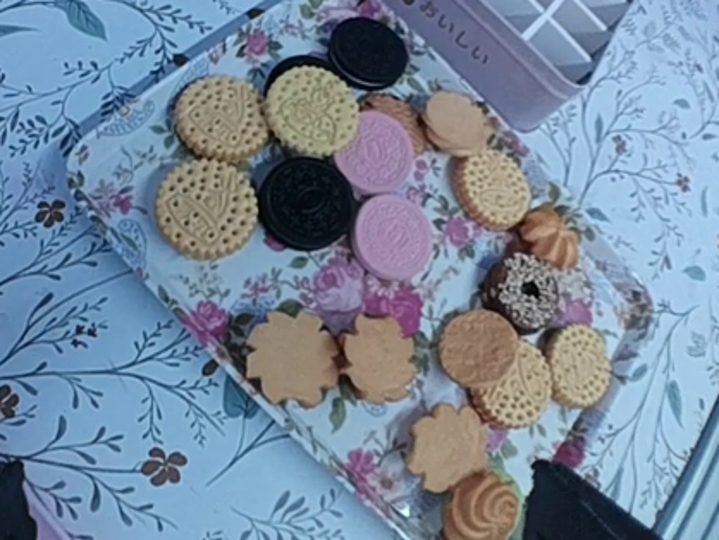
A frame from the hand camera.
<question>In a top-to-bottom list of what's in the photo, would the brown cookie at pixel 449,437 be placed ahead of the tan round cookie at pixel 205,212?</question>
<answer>no</answer>
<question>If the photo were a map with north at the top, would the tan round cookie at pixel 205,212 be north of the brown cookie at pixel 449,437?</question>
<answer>yes</answer>
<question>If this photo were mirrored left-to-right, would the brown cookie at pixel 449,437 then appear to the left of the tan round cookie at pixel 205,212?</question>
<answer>yes</answer>
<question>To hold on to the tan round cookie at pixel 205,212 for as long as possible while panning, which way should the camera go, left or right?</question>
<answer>left</answer>
